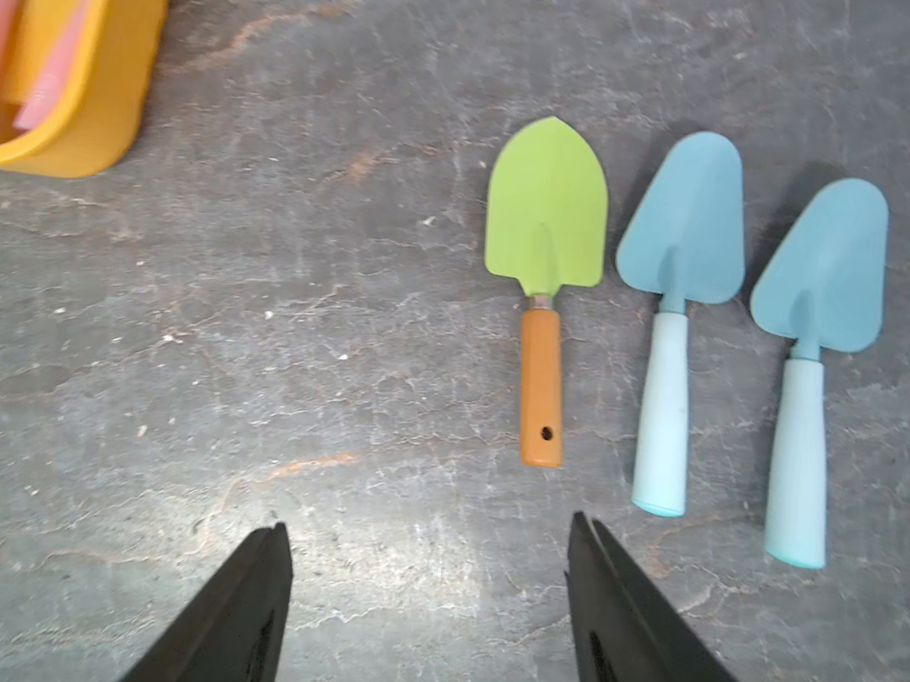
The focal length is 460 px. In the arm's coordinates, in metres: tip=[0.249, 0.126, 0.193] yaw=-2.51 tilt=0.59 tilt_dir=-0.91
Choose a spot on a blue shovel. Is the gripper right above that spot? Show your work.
Blue shovel: at (817, 299)
Going straight down, the gripper lands at: (428, 434)
Gap right in the picture ~ 0.226 m
Gap up in the picture ~ 0.077 m
Picture right, in the arm's axes = (cos(yaw), sin(yaw)) = (cos(-2.51), sin(-2.51)) = (-0.807, -0.590)
Picture up, in the arm's axes = (-sin(yaw), cos(yaw)) = (0.590, -0.807)
Move = gap right * picture right + gap up * picture up = 0.226 * (-0.807, -0.590) + 0.077 * (0.590, -0.807) = (-0.137, -0.195) m
Target = tip + move = (0.249, 0.126) + (-0.137, -0.195) = (0.112, -0.069) m
Length of the move = sqrt((-0.137)**2 + (-0.195)**2) = 0.238 m
Lined up (within 0.02 m)? 0.238 >= 0.02, so no
